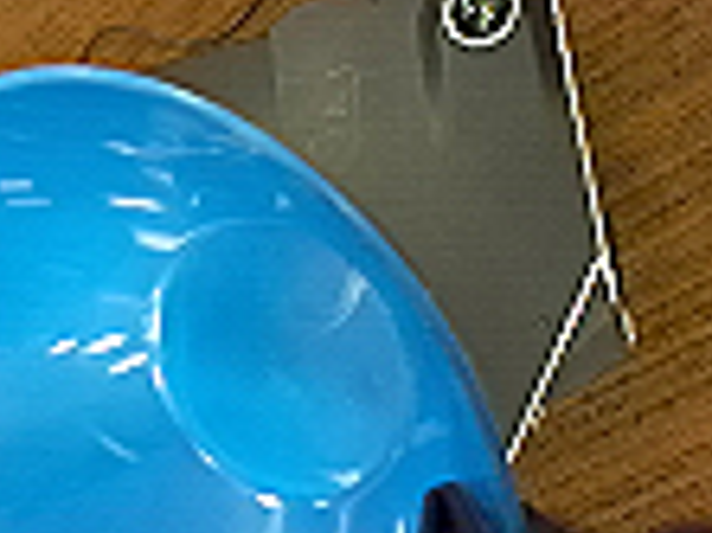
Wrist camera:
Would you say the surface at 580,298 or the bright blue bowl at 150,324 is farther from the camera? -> The surface at 580,298
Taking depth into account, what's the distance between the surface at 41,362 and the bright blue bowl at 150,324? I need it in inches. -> Roughly 1.3 in
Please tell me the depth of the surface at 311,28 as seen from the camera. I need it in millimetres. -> Roughly 461 mm
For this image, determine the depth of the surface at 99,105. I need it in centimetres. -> Roughly 13.7 cm
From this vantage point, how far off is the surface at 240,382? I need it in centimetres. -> Roughly 18.4 cm
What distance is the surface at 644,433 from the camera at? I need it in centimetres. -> Roughly 62.2 cm
